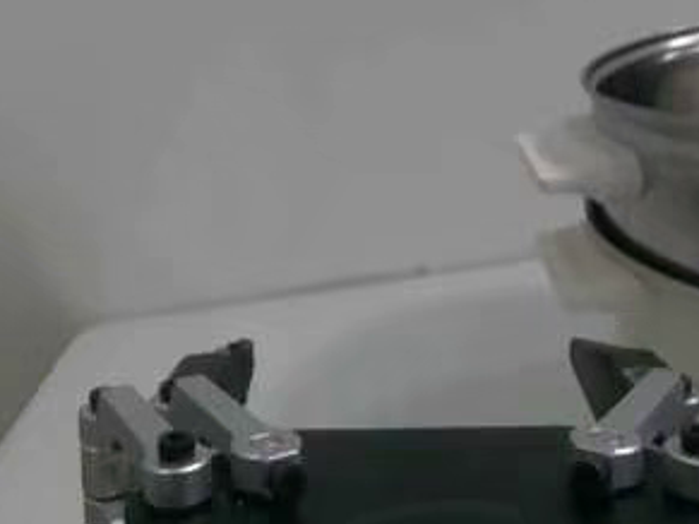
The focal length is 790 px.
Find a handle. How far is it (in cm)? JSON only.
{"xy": [582, 162], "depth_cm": 35.8}
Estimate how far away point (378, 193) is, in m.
0.706
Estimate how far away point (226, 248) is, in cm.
71.6
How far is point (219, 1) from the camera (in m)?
0.654
